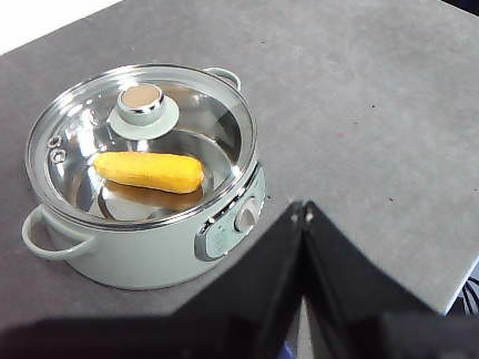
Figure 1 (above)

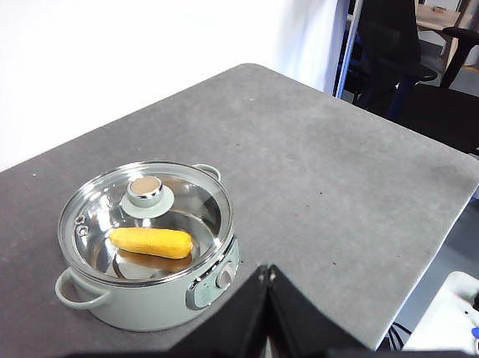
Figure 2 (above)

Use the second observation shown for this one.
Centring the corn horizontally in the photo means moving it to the right.
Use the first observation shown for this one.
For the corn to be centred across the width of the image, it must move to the right.
